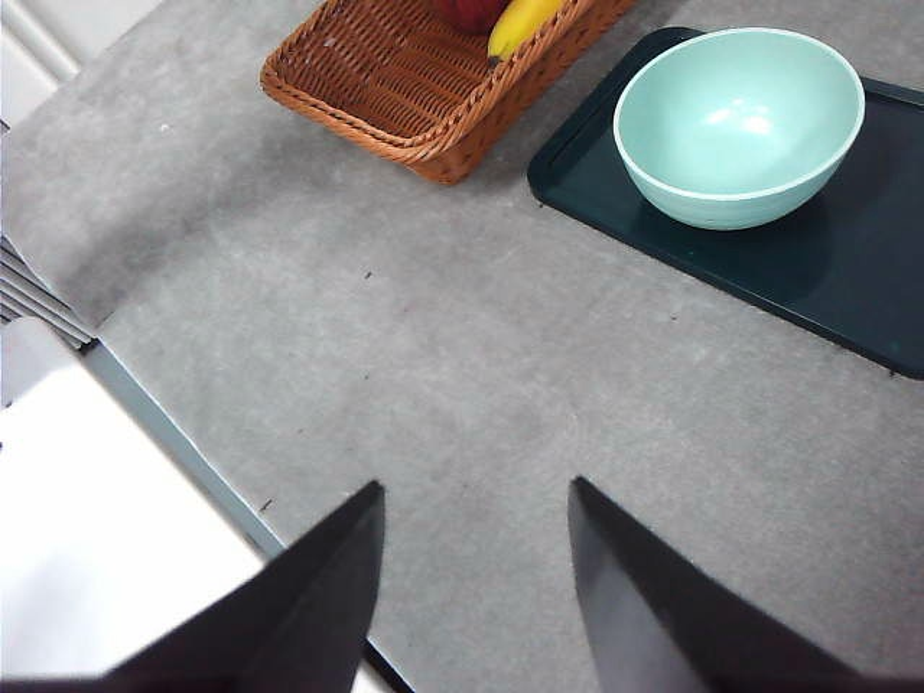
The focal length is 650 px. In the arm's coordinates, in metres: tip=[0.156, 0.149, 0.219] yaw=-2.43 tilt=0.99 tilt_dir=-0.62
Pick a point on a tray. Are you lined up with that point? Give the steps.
Tray: pixel (835, 267)
Going straight down, the gripper lands at: (622, 656)
Offset right in the image ≈ 0.129 m
Offset up in the image ≈ 0.178 m
Image right, in the arm's axes = (cos(yaw), sin(yaw)) = (cos(-2.43), sin(-2.43)) = (-0.757, -0.653)
Image up, in the arm's axes = (-sin(yaw), cos(yaw)) = (0.653, -0.757)
Move = offset right × image right + offset up × image up = 0.129 × (-0.757, -0.653) + 0.178 × (0.653, -0.757) = (0.019, -0.219) m
Goal = tip + move = (0.156, 0.149) + (0.019, -0.219) = (0.175, -0.070) m
Length of the move = √(0.019² + (-0.219)²) = 0.220 m
Lined up (within 0.02 m)? 0.220 ≥ 0.02, so no
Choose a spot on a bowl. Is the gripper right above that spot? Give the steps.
Bowl: pixel (739, 121)
Going straight down, the gripper lands at: (622, 656)
Offset right in the image ≈ 0.104 m
Offset up in the image ≈ 0.281 m
Image right, in the arm's axes = (cos(yaw), sin(yaw)) = (cos(-2.43), sin(-2.43)) = (-0.757, -0.653)
Image up, in the arm's axes = (-sin(yaw), cos(yaw)) = (0.653, -0.757)
Move = offset right × image right + offset up × image up = 0.104 × (-0.757, -0.653) + 0.281 × (0.653, -0.757) = (0.105, -0.281) m
Goal = tip + move = (0.156, 0.149) + (0.105, -0.281) = (0.261, -0.132) m
Length of the move = √(0.105² + (-0.281)²) = 0.300 m
Lined up (within 0.02 m)? 0.300 ≥ 0.02, so no
